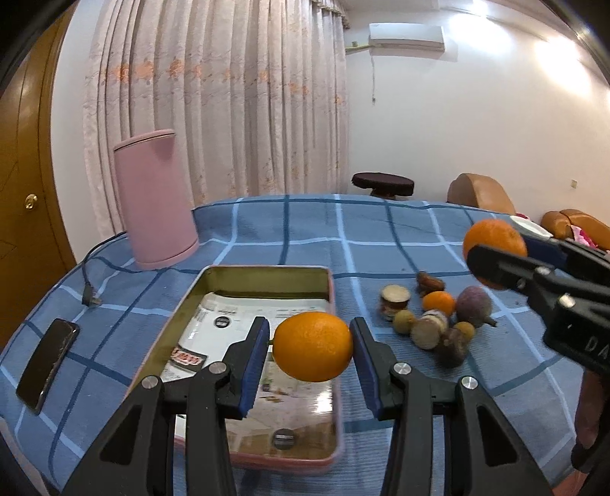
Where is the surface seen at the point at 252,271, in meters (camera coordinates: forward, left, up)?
(0.265, 0.063, -0.009)

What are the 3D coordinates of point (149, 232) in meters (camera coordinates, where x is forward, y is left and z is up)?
(0.319, 0.259, 0.050)

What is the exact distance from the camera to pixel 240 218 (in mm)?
447

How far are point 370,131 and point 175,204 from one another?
252.1 cm

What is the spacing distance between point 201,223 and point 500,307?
55.8cm

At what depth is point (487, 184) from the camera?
44.67 inches

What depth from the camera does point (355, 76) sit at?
1959 millimetres

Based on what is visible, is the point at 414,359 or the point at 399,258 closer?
the point at 414,359

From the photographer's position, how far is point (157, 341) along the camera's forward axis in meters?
0.158

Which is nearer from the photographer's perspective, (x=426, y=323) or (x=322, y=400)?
(x=322, y=400)

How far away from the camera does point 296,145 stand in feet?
5.473

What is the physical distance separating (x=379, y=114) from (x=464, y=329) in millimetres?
2637

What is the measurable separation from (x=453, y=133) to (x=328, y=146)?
1.390m

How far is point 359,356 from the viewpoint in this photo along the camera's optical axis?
9.4 centimetres

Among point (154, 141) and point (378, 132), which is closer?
point (154, 141)

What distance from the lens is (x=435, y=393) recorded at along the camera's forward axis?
6.4 cm

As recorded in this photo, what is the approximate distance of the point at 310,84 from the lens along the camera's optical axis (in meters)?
1.557

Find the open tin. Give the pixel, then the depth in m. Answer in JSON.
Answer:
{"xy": [267, 270], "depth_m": 0.263}
